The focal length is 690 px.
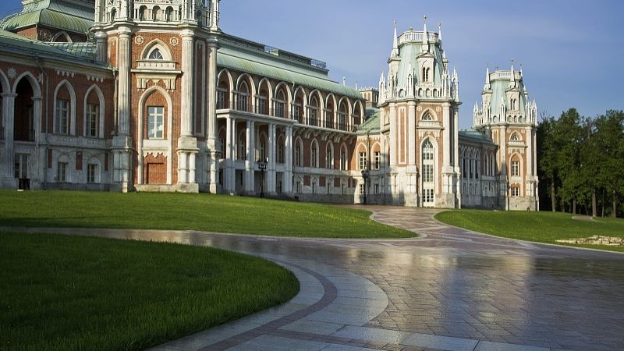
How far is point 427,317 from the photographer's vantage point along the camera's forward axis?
10.6m

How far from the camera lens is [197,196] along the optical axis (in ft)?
158

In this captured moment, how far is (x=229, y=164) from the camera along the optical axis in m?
68.5

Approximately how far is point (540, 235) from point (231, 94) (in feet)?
136

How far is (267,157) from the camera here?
75.5m

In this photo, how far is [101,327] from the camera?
8523 millimetres

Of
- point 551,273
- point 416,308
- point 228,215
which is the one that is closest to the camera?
point 416,308

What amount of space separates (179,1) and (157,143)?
1158 cm

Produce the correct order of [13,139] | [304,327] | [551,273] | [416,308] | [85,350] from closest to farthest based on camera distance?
[85,350] < [304,327] < [416,308] < [551,273] < [13,139]

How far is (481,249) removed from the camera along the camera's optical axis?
2502 centimetres

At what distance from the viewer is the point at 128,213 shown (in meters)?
33.6

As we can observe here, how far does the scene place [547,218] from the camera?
65500mm

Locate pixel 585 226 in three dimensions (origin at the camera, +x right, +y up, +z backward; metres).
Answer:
(23.83, -4.45, -59.91)

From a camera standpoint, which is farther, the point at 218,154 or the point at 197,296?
the point at 218,154

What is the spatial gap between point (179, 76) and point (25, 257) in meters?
42.7

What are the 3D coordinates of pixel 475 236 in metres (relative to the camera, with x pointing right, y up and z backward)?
(8.19, -3.07, -34.47)

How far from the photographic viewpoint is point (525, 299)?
12492 millimetres

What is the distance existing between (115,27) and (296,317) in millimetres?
48917

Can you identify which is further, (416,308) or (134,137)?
(134,137)

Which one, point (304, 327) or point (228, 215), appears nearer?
point (304, 327)

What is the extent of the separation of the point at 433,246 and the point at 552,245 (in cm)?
729

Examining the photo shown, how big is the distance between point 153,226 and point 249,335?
20816 mm

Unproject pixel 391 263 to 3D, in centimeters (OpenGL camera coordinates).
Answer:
(208, -230, -1805)
